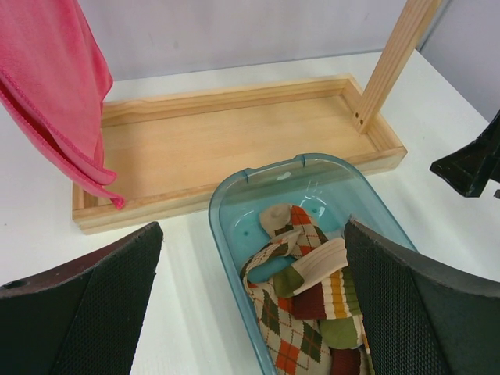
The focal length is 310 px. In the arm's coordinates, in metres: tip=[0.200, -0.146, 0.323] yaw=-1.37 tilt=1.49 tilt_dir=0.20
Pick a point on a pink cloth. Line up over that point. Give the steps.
Pink cloth: at (56, 81)
Going straight down, the gripper lands at: (227, 338)
Error right in the image ≈ -0.210 m
Error up in the image ≈ 0.220 m
Image right, in the arm's axes = (cos(yaw), sin(yaw)) = (cos(-1.37), sin(-1.37)) = (0.199, -0.980)
Image up, in the arm's axes = (-sin(yaw), cos(yaw)) = (0.980, 0.199)
Move = error right · image right + error up · image up = -0.210 · (0.199, -0.980) + 0.220 · (0.980, 0.199) = (0.174, 0.250) m
Goal = tip + move = (0.200, -0.146) + (0.174, 0.250) = (0.374, 0.104) m
Length of the move = √(0.174² + 0.250²) = 0.305 m
Already lined up (within 0.02 m)? 0.305 ≥ 0.02, so no
